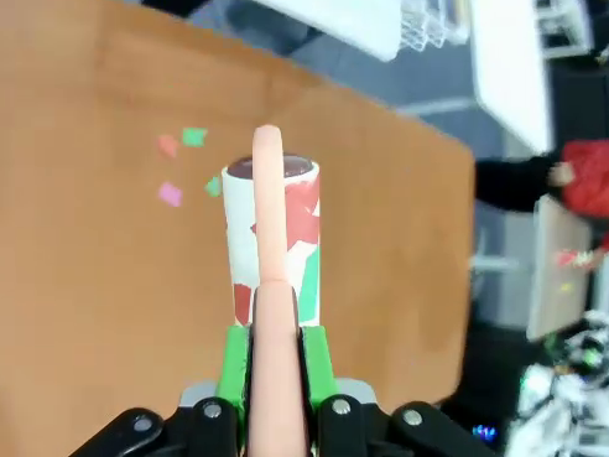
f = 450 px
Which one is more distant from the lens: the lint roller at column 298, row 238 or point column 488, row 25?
point column 488, row 25
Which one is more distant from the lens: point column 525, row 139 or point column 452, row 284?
point column 525, row 139
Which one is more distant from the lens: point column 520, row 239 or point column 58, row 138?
point column 520, row 239
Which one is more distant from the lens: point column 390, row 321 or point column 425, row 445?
point column 390, row 321
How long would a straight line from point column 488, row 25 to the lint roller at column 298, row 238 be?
1159 millimeters
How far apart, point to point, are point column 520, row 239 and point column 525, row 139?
2336 millimeters
